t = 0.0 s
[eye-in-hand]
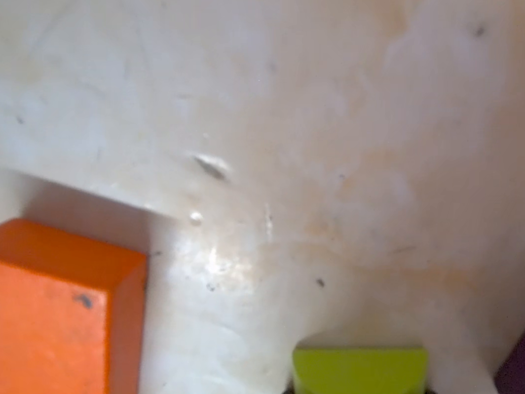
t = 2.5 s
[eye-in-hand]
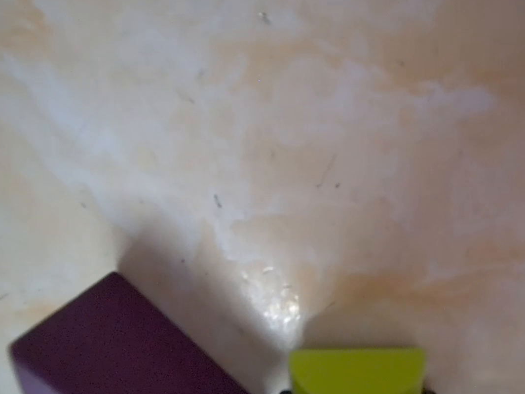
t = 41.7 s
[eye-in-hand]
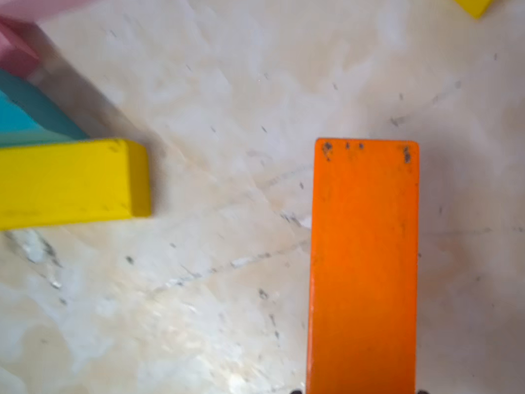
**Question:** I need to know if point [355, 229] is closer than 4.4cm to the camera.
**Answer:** No.

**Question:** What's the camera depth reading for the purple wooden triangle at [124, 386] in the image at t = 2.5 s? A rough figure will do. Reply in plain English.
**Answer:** The distance between the camera and the purple wooden triangle at [124, 386] in the image at t = 2.5 s comes out to 8cm.

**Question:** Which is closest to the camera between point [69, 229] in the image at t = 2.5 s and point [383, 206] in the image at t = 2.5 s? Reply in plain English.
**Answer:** Of point [383, 206] in the image at t = 2.5 s and point [69, 229] in the image at t = 2.5 s, the one nearer the lens is point [383, 206] in the image at t = 2.5 s.

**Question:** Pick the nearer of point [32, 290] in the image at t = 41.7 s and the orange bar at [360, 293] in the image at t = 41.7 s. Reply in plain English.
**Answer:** Of the orange bar at [360, 293] in the image at t = 41.7 s and point [32, 290] in the image at t = 41.7 s, the one nearer the lens is the orange bar at [360, 293] in the image at t = 41.7 s.

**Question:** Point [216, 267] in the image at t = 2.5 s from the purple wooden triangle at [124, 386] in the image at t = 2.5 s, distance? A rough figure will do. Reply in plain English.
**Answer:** Point [216, 267] in the image at t = 2.5 s and the purple wooden triangle at [124, 386] in the image at t = 2.5 s sit about 3cm from each other.

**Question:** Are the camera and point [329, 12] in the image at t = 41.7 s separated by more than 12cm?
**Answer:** Yes.

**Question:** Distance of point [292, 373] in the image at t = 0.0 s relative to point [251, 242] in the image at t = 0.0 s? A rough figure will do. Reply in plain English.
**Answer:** The actual distance between point [251, 242] in the image at t = 0.0 s and point [292, 373] in the image at t = 0.0 s is close to 4cm.

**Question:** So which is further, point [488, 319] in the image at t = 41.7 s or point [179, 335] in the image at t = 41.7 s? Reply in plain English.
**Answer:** Comparing how far point [488, 319] in the image at t = 41.7 s and point [179, 335] in the image at t = 41.7 s are from the camera, the farther is point [179, 335] in the image at t = 41.7 s.

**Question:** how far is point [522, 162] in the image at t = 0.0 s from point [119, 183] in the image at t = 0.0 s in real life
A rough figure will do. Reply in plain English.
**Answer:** The distance of point [119, 183] in the image at t = 0.0 s from point [522, 162] in the image at t = 0.0 s is about 9cm.

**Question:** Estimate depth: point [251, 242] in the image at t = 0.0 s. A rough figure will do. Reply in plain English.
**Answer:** The range from the camera to point [251, 242] in the image at t = 0.0 s is 8cm.

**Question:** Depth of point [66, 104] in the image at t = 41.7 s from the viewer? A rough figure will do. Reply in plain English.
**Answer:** Point [66, 104] in the image at t = 41.7 s appears at a camera distance of 18cm.

